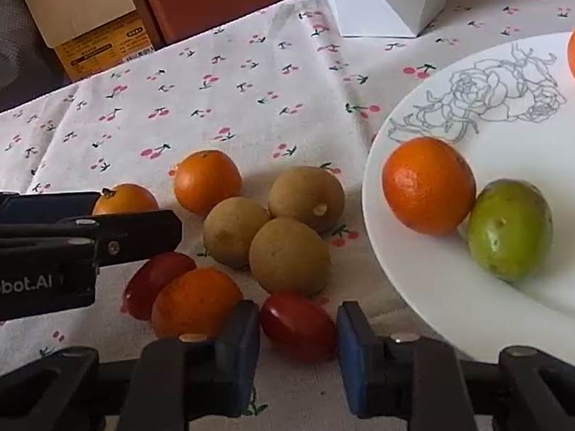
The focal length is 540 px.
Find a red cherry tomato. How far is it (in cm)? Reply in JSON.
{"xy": [299, 327], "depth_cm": 15.8}
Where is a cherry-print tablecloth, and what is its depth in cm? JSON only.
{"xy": [231, 108], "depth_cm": 30.8}
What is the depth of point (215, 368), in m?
0.094
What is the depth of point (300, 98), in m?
0.288
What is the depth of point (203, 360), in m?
0.096
